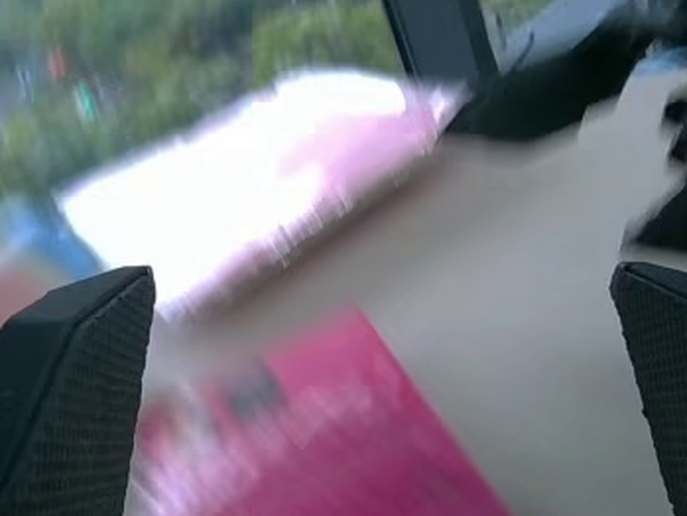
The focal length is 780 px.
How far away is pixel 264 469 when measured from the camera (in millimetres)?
340

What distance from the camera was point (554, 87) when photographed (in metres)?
0.247

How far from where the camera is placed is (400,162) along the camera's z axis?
55.5cm

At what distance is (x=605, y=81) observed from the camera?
252mm

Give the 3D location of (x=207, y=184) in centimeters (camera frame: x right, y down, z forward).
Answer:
(-10.8, -5.9, 61.4)

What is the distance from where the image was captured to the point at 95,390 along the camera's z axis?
0.254 feet

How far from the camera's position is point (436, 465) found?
1.035 feet

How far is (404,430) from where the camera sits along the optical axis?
339 millimetres

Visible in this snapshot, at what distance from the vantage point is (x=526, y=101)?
247mm

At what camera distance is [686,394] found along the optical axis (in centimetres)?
8.8

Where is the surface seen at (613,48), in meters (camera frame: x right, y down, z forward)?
(0.085, -0.066, 0.245)
